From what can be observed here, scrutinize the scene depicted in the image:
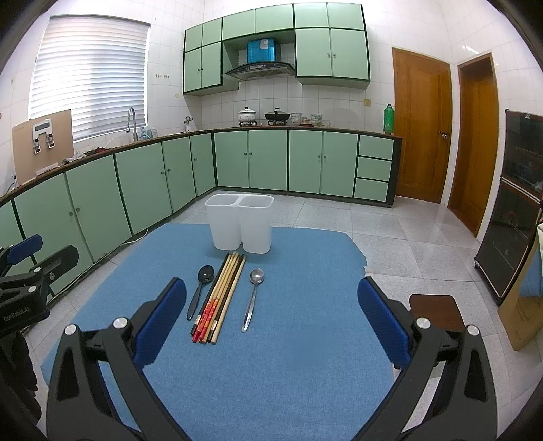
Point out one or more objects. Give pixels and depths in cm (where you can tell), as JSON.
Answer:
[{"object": "black spoon", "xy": [200, 288], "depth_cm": 37.1}, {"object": "white two-compartment utensil holder", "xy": [239, 222], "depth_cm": 46.1}, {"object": "brown stool", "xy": [436, 310], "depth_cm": 55.8}, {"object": "dark glass cabinet", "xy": [516, 204]}, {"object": "blue mat", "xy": [288, 339], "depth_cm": 28.1}, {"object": "metal spoon", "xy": [253, 295], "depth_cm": 36.4}]

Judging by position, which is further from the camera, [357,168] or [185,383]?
[357,168]

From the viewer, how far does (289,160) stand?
216.4 cm

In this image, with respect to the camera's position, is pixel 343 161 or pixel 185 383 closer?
pixel 185 383

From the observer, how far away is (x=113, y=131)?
58.18 inches

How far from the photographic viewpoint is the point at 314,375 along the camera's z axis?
0.732 ft

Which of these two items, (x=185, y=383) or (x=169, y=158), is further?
(x=169, y=158)

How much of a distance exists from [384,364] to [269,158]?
2.209m

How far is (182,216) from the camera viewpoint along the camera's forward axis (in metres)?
1.886

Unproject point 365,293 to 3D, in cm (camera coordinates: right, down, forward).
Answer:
(4.7, 3.7, 9.4)

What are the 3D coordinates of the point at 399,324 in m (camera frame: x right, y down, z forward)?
(0.051, 0.041, 0.065)

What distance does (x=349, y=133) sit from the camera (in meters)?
1.836

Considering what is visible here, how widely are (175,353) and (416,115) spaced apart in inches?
116.03

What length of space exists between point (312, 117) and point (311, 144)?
311mm

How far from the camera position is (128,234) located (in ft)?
4.571

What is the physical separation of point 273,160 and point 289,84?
3.606ft

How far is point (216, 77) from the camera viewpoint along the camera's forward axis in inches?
80.64

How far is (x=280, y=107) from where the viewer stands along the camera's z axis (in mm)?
2409
